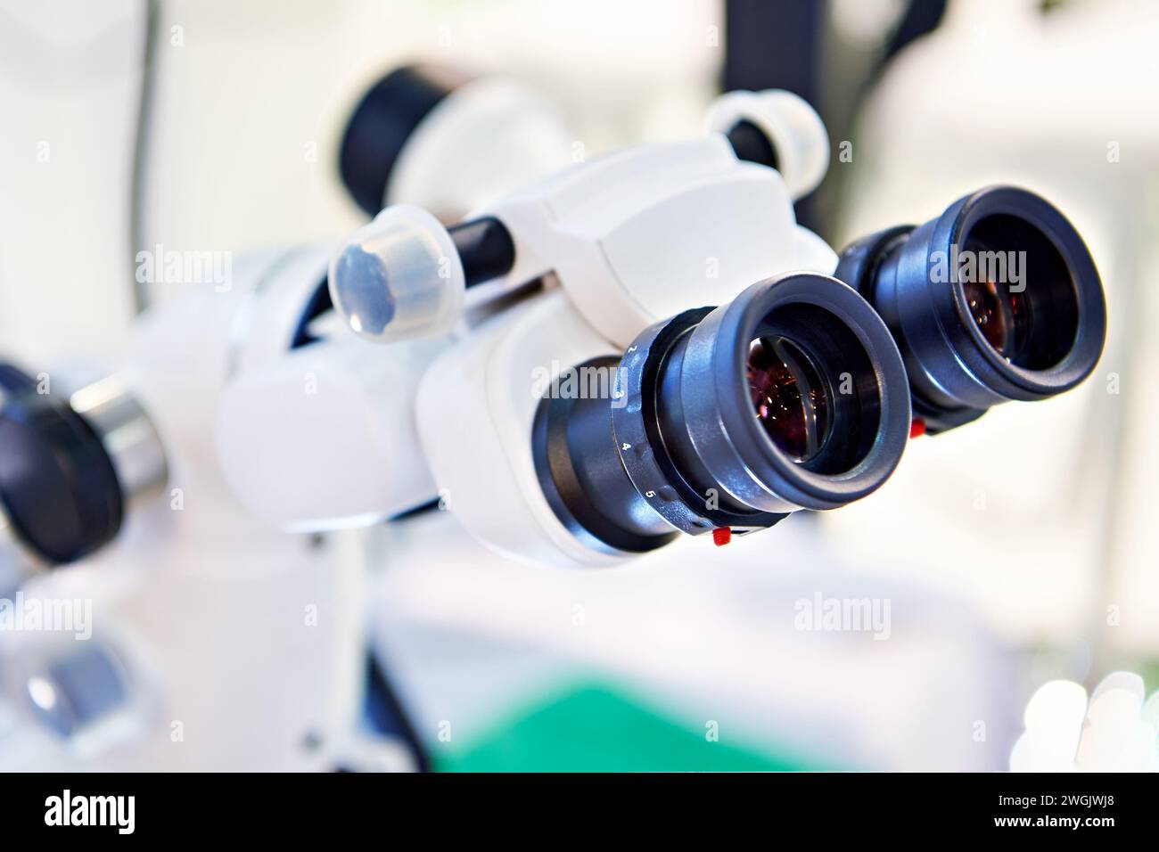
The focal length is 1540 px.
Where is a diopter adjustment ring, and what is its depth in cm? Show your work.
Location: (652, 442)
Edge pixels: (633, 342), (695, 535)
Size in pixels = √((695 − 633)² + (535 − 342)²) = 203 px
Real size ≈ 4.3 cm
Depth = focal length × real size / size in pixels = 1540 × 4.3 / 203 = 32.6 cm
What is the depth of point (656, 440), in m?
0.323
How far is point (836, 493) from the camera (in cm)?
29.6
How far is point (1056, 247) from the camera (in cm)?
35.9
